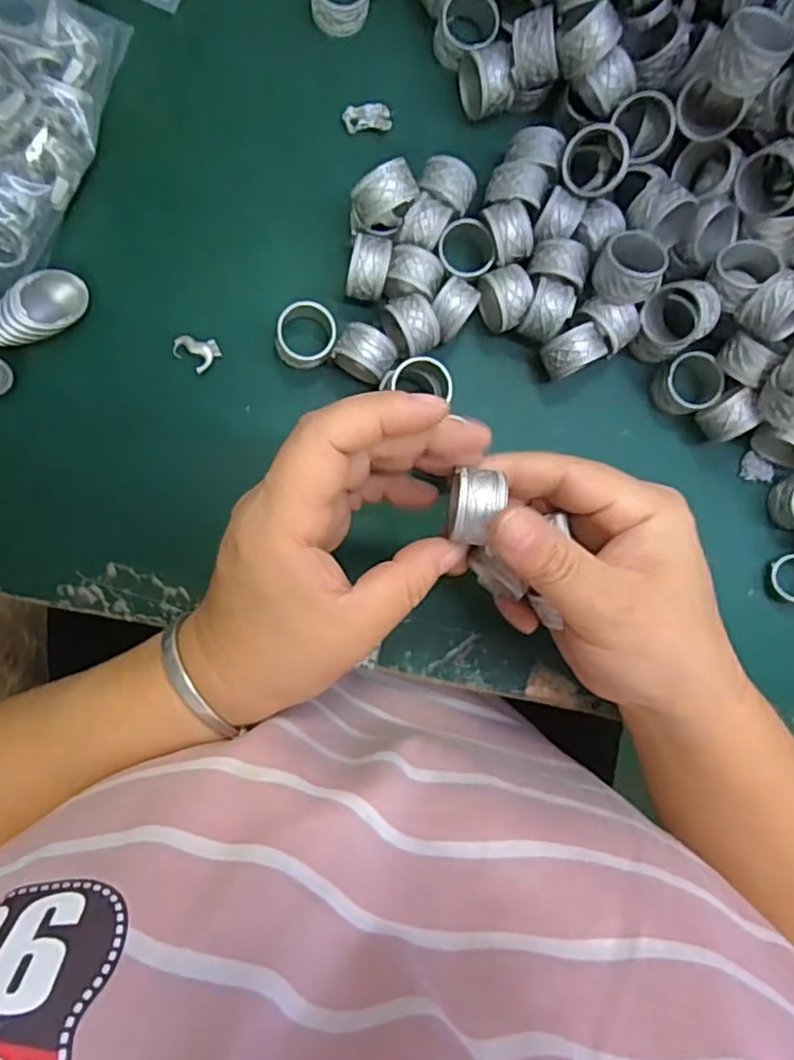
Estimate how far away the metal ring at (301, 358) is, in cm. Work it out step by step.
Edges: (305, 300), (305, 370)
True span ≈ 3.3 cm
Apparent span = 370 - 300 = 70 px
Focal length ≈ 630 px
Distance from the camera = focal length × true span / apparent span = 630 × 3.3 / 70 = 29.7 cm
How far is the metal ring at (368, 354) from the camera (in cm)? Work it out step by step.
Edges: (339, 336), (391, 369)
True span ≈ 2.9 cm
Apparent span = √((391 - 339)² + (369 - 336)²) = 62 px
Distance from the camera = focal length × true span / apparent span = 630 × 2.9 / 62 = 29.5 cm
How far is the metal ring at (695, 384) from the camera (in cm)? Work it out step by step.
Edges: (650, 386), (725, 386)
True span ≈ 3.6 cm
Apparent span = 725 - 650 = 75 px
Distance from the camera = focal length × true span / apparent span = 630 × 3.6 / 75 = 30.2 cm
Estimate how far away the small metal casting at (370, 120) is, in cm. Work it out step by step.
Edges: (341, 119), (392, 115)
True span ≈ 2.5 cm
Apparent span = √((392 - 341)² + (119 - 115)²) = 51 px
Distance from the camera = focal length × true span / apparent span = 630 × 2.5 / 51 = 30.9 cm
